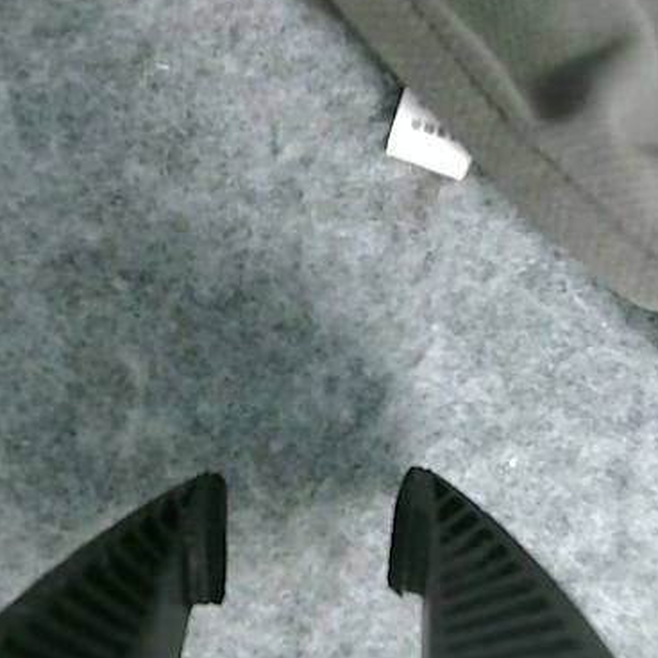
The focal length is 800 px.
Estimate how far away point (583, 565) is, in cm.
13.5
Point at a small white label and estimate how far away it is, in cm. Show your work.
Location: (428, 133)
Edges: (394, 121), (461, 146)
Size in pixels = sqrt((461 - 394)**2 + (146 - 121)**2) = 72 px
Real size ~ 1.2 cm
Distance = focal length * real size / size in pixels = 800 * 1.2 / 72 = 13.3 cm
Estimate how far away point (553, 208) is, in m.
0.13
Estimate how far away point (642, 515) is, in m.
0.14
